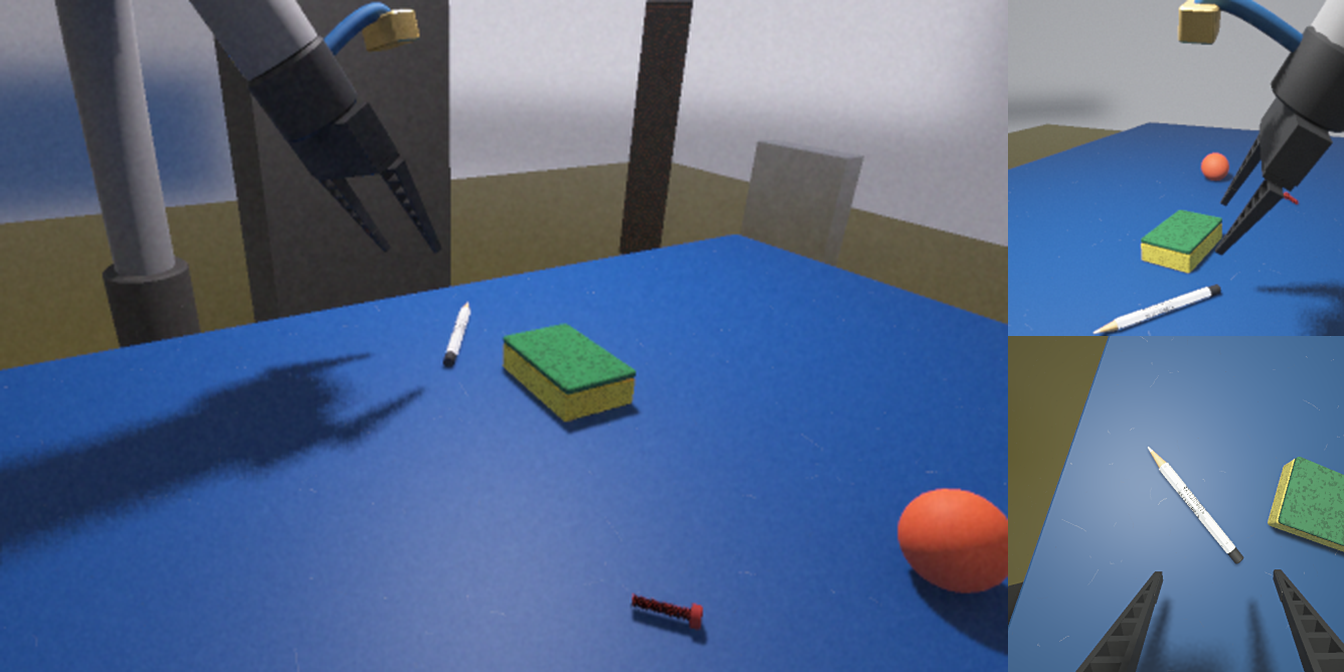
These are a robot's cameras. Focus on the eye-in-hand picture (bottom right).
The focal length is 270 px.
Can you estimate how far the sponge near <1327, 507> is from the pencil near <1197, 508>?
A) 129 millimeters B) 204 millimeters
A) 129 millimeters
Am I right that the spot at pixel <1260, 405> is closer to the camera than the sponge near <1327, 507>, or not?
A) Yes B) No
B) No
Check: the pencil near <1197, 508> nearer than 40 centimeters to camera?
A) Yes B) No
A) Yes
